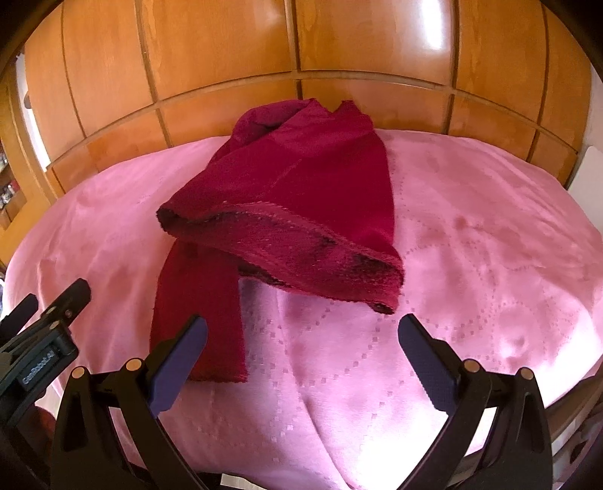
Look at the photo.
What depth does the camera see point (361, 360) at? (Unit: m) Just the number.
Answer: 0.154
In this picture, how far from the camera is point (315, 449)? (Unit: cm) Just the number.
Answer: 11.2
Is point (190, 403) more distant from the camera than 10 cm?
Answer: yes
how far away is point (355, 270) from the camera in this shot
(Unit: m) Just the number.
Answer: 0.160
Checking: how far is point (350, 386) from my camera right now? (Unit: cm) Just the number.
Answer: 14.2
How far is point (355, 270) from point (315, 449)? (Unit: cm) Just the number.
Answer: 13.0
